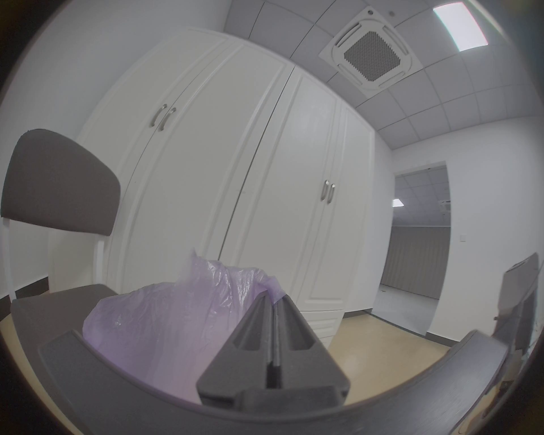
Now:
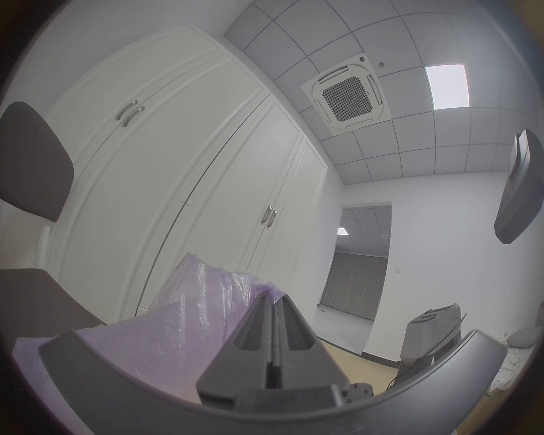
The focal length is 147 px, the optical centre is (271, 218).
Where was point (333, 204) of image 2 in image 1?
[385, 173]
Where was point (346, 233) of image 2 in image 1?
[401, 204]
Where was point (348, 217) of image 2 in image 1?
[402, 186]
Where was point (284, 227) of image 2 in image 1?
[344, 202]
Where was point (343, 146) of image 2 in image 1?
[381, 107]
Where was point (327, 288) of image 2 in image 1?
[386, 267]
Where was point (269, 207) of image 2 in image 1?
[325, 182]
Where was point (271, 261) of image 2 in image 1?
[336, 240]
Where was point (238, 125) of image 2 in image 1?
[273, 103]
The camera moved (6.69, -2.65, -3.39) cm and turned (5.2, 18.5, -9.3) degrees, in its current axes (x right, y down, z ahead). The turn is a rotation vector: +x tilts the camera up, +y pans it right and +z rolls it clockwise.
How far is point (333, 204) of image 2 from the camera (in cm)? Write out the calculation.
Match in image 1: (385, 173)
Lens distortion: too large to triangulate
Depth by eye ≈ 250.4 cm
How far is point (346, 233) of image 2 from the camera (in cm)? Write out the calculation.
Match in image 1: (401, 204)
Lens distortion: too large to triangulate
Depth by eye ≈ 469.1 cm
